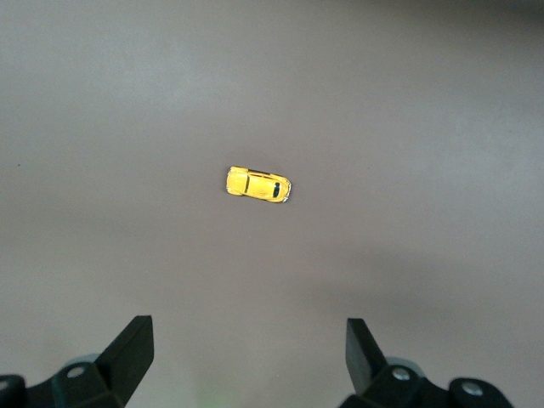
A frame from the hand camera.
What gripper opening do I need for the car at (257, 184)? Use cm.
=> Approximately 4.6 cm.
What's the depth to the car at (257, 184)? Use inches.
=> Approximately 21.5 in.
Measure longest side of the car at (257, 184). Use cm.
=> Approximately 11.1 cm.
